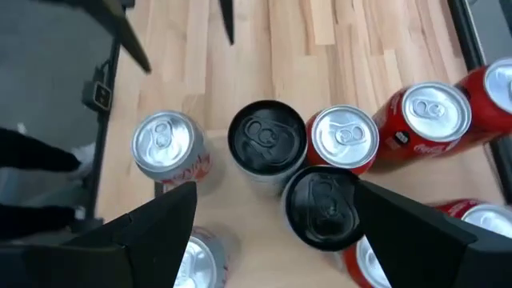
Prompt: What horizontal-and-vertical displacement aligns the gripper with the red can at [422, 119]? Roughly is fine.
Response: right: 13 centimeters, then up: 0 centimeters

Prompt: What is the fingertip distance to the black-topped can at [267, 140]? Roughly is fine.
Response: 7 centimeters

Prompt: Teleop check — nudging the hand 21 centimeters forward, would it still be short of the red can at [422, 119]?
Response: nope

